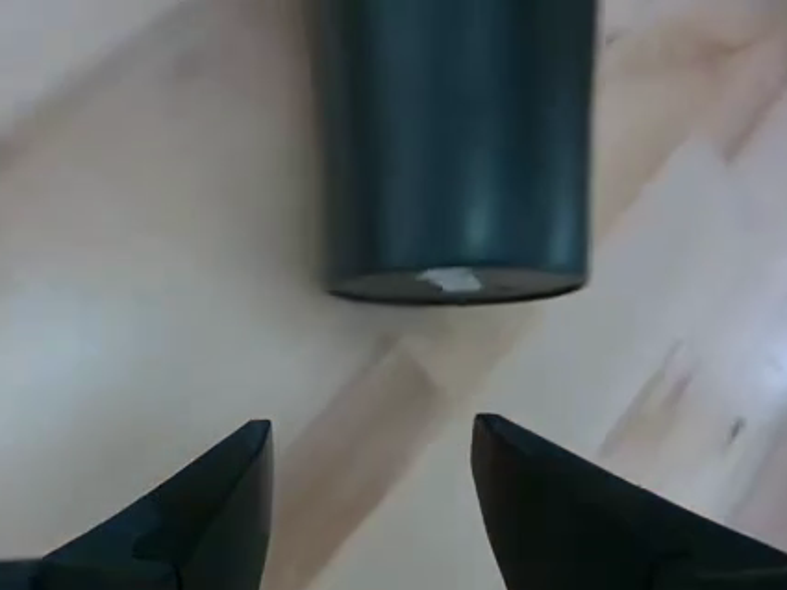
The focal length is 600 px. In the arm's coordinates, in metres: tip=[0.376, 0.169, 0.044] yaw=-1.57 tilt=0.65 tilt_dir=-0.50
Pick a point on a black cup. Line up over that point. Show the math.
Black cup: pixel (454, 76)
Where the gripper would land: (291, 452)
Gap right in the image ~ 0.012 m
Gap up in the image ~ 0.067 m
Image right, in the arm's axes = (cos(yaw), sin(yaw)) = (cos(-1.57), sin(-1.57)) = (0.001, -1.000)
Image up, in the arm's axes = (-sin(yaw), cos(yaw)) = (1.000, 0.001)
Move = gap right * image right + gap up * image up = 0.012 * (0.001, -1.000) + 0.067 * (1.000, 0.001) = (0.067, -0.012) m
New position = tip + move = (0.376, 0.169) + (0.067, -0.012) = (0.443, 0.157) m
Distance to move = sqrt(0.067**2 + (-0.012)**2) = 0.068 m
Lined up before moving (within 0.02 m)? 0.068 >= 0.02, so no
